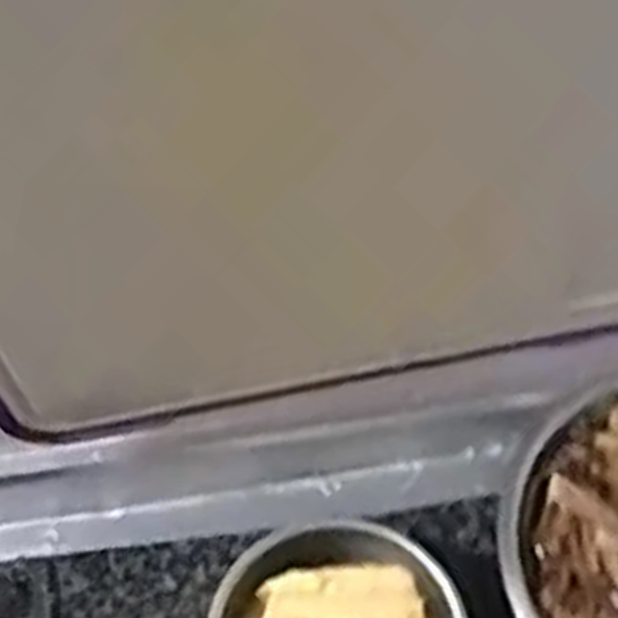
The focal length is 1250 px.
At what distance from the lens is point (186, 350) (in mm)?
563

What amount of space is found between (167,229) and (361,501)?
20.3 centimetres

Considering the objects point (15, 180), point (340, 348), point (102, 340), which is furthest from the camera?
point (340, 348)

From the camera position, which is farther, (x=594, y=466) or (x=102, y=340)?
(x=594, y=466)

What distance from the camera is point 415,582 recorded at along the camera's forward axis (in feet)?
1.87

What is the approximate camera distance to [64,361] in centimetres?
53.5

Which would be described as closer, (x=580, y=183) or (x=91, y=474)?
(x=580, y=183)

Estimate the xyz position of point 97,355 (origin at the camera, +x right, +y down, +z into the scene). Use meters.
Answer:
(-0.092, 0.020, 0.543)

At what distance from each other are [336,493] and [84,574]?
134 millimetres

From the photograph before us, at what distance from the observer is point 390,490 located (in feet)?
2.13

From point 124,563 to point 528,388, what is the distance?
0.22 metres

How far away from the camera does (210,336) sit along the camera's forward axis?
566mm

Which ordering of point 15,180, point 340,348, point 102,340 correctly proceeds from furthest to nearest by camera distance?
point 340,348 → point 102,340 → point 15,180

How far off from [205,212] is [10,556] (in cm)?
22.1

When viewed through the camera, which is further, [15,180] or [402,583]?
[402,583]

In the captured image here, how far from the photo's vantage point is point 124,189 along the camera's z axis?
50.2 centimetres

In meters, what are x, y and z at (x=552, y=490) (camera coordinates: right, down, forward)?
(0.115, 0.086, 0.589)

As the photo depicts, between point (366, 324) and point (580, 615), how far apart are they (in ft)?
0.54

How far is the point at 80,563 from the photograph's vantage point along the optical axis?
2.021 feet

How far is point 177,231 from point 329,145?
0.239ft

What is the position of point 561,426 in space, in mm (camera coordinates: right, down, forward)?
(121, 57, 600)

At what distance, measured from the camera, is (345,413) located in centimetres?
61.0

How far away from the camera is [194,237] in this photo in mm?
531
